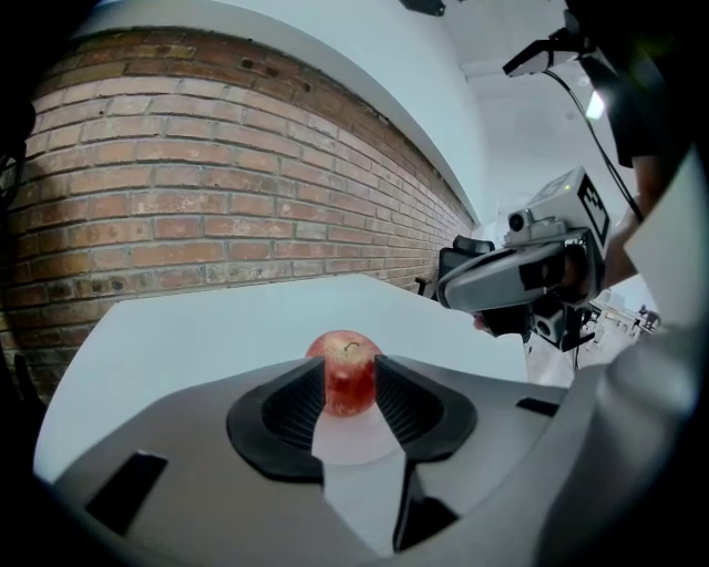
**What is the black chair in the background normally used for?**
Sitting on

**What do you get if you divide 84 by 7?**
12

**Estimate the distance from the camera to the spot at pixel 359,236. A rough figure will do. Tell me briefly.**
I'd say 25 inches.

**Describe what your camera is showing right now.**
A round red fruit that looks like an apple sits between the black fingers of my gripper above a white table, with a brick wall behind it and another handheld gripper-like device off to the right.

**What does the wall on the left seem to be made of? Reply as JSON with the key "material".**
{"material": "brick"}

